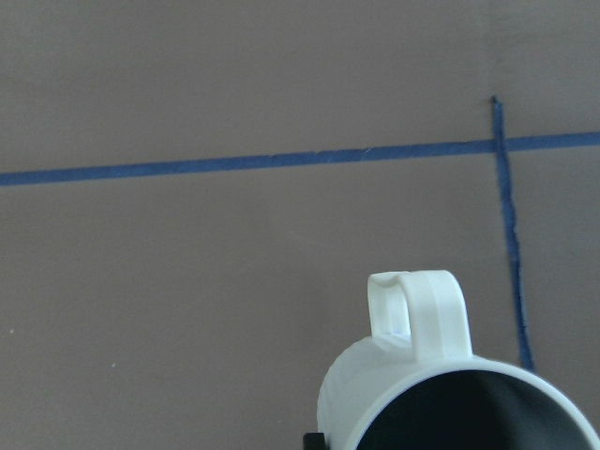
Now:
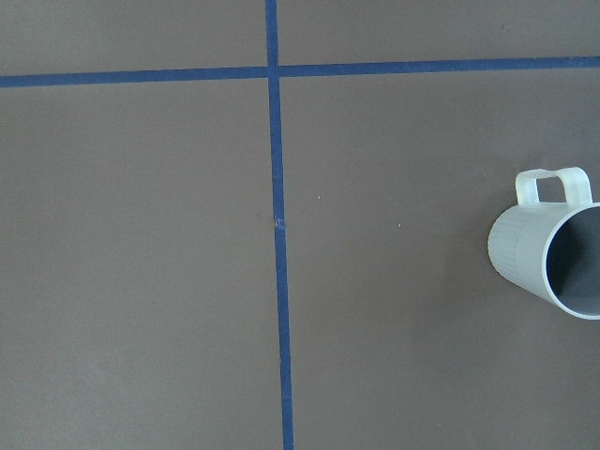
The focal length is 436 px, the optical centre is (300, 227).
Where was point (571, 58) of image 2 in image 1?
[315, 153]
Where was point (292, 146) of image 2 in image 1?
out of view
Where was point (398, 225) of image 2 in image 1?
[109, 367]
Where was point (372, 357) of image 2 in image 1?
out of view
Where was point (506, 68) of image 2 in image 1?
[236, 168]
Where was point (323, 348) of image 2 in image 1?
out of view
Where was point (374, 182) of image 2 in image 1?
[77, 312]
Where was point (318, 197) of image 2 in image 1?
[8, 333]
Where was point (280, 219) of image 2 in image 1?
out of view
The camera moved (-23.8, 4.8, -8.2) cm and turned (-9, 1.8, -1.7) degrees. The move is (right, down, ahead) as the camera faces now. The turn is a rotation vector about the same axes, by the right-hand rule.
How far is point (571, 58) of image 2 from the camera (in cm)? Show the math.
Same point in image 1: (315, 153)
Lens distortion: small
Without the rotation = (315, 153) rotated by (9, -1.8, 1.7) degrees = (305, 80)
Shift in x = 305 − 571 = -266 px
Pixels from centre = 305 − 300 = 5 px
Depth = (focal length × move right − pixels from centre × move ahead) / shift = (436 × (-23.8) − 5 × (-8.2)) / (-266) = (-10376.8 − (-41)) / (-266) = -10335.8 / (-266) = 38.9 cm
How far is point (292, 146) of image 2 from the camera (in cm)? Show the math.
Same point in image 1: out of view, so can't triangulate
Estimated depth ≈ 39.2 cm
